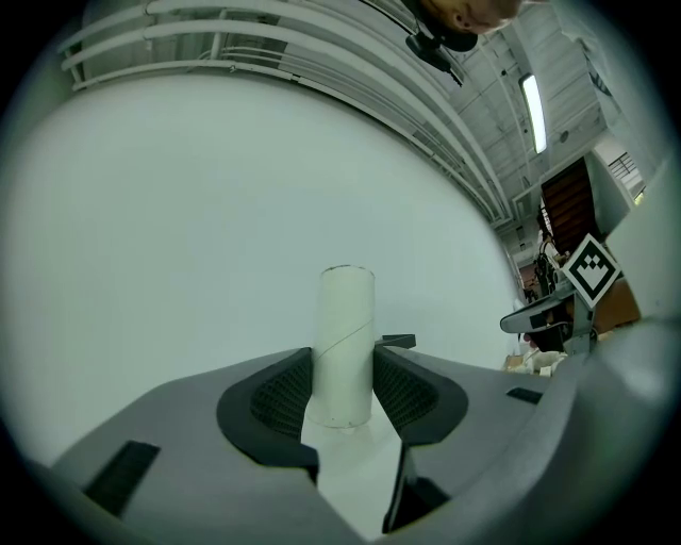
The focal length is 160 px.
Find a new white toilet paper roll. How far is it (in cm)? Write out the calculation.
Location: (344, 341)
Edge pixels: (314, 345), (373, 348)
Size in pixels = √((373 − 314)² + (348 − 345)²) = 59 px
Actual size ≈ 4.2 cm
Distance = focal length × actual size ÷ size in pixels = 160 × 4.2 ÷ 59 = 11.4 cm
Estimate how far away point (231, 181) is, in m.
0.308
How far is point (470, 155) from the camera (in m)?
1.329
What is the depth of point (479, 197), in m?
1.934
